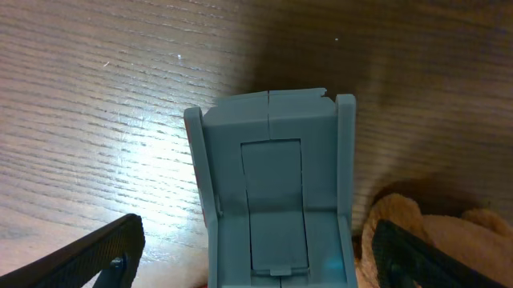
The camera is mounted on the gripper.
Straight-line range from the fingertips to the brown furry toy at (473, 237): 4.0 in.
